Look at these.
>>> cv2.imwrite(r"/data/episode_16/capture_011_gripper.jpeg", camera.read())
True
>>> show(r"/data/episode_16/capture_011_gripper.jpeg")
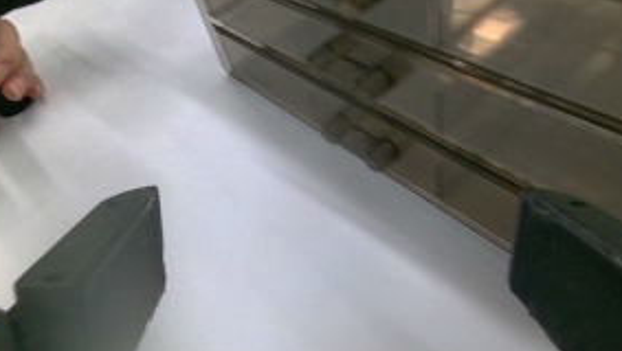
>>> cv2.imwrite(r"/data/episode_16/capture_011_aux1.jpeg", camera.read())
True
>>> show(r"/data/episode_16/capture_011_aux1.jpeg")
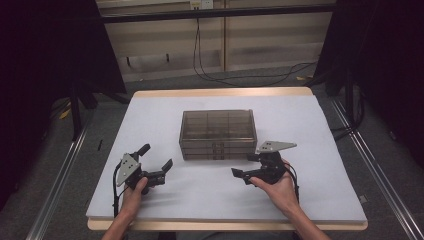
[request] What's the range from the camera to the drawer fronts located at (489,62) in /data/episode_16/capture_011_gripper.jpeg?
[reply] 12.0 centimeters
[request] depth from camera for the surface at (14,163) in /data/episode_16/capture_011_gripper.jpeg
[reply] 27.0 centimeters
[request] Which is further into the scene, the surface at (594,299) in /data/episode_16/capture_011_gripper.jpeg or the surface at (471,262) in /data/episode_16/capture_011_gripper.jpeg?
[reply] the surface at (471,262) in /data/episode_16/capture_011_gripper.jpeg
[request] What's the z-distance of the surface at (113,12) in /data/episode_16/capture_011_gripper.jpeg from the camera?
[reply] 37.0 centimeters
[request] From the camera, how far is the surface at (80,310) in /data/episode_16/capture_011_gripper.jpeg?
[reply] 6.2 centimeters
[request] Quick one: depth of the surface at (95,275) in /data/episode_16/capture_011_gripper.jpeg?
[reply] 6.6 centimeters
